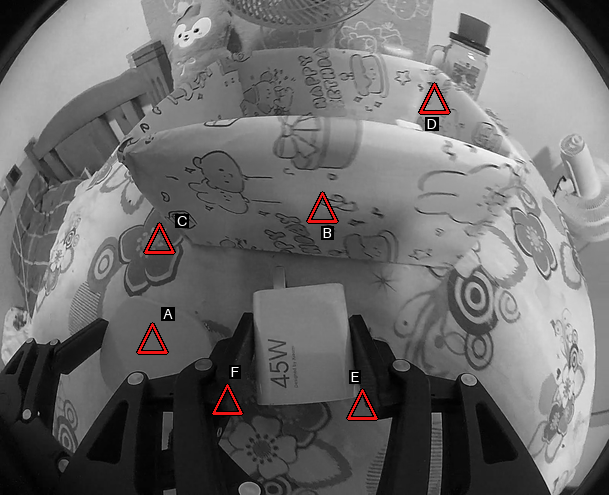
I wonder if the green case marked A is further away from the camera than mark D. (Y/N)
N.
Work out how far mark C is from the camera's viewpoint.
17.3 cm.
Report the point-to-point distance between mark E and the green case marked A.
12.8 cm.
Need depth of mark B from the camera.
10.2 cm.
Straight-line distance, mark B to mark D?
15.2 cm.
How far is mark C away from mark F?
16.0 cm.
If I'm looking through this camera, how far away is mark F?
6.4 cm.
